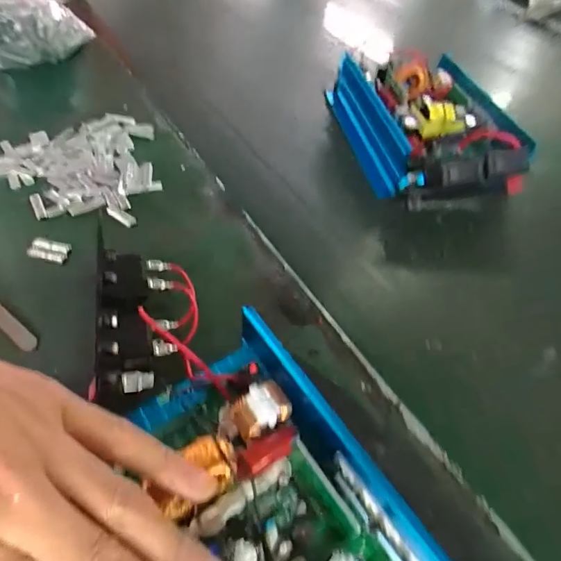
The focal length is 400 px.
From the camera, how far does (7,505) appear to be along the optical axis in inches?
4.74

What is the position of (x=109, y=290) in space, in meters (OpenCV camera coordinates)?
(-0.115, 0.007, 0.272)

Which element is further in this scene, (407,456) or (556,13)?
(556,13)

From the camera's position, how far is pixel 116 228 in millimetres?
339

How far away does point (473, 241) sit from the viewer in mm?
415

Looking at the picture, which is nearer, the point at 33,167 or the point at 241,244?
the point at 241,244

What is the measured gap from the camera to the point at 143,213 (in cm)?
35.3

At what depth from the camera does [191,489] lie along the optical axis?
0.159 meters

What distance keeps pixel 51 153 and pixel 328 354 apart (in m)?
0.338

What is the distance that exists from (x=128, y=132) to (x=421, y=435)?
401 millimetres

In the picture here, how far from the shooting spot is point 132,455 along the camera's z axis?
0.154 metres

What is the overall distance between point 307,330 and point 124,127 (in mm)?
310

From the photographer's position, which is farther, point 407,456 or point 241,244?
point 241,244

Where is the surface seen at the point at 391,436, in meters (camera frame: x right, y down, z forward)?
(0.066, 0.092, 0.238)

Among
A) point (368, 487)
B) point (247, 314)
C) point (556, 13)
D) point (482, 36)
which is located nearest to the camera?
point (368, 487)

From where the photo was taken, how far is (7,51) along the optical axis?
47.5cm

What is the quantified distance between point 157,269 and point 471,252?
319 mm

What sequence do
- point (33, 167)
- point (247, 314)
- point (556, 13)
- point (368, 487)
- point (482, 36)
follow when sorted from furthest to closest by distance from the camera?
point (482, 36) > point (556, 13) > point (33, 167) > point (247, 314) > point (368, 487)

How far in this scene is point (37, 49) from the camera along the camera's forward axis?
1.567 feet

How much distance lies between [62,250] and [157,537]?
248 millimetres

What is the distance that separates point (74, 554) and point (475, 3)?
3.364ft

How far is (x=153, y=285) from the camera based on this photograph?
0.291 meters

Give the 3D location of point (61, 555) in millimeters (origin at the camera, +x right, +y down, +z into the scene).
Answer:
(-69, 86, 126)
